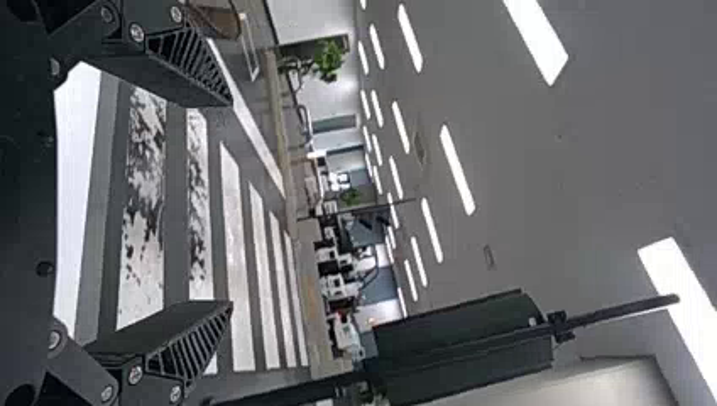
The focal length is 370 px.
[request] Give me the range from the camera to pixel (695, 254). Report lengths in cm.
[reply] 174.4 centimetres
